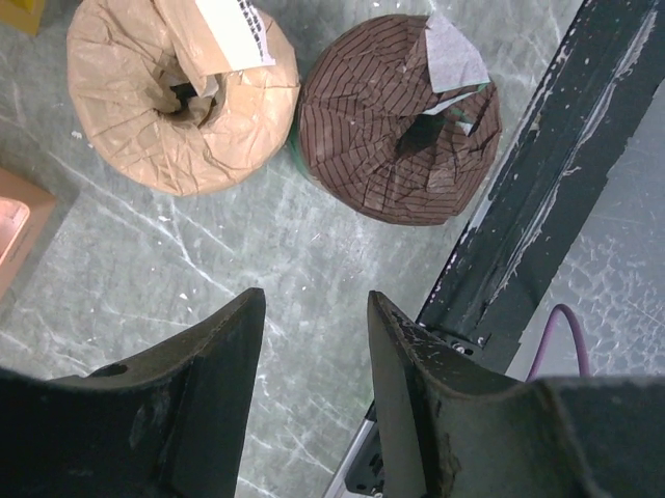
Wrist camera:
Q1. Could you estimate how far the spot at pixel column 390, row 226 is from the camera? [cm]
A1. 36.6 cm

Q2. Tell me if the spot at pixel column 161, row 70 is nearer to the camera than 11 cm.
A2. No

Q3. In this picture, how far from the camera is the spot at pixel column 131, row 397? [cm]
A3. 6.1 cm

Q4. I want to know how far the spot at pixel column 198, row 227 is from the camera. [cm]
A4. 32.9 cm

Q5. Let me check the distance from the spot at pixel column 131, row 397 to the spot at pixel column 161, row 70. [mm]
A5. 186 mm

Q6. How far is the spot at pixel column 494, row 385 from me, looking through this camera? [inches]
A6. 2.9 in

